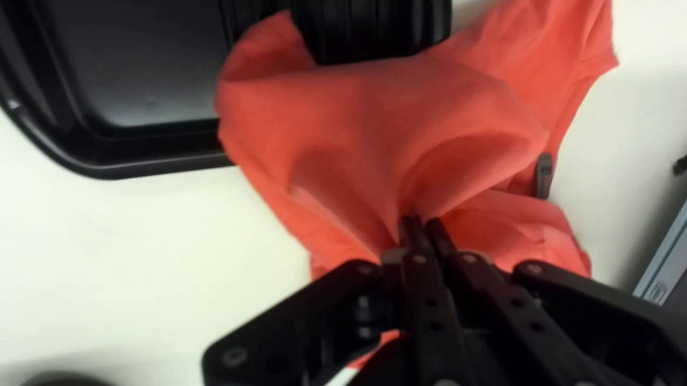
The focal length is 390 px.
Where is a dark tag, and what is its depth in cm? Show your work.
Pixel: (543, 176)
Endpoints: (541, 199), (545, 153)
Span in pixels = √((545 − 541)² + (199 − 153)²) = 46 px
True span ≈ 4.1 cm
Distance from the camera = focal length × true span ÷ span in pixels = 390 × 4.1 ÷ 46 = 34.8 cm
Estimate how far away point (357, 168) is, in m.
0.171
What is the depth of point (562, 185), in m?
0.347
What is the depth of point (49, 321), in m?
0.329
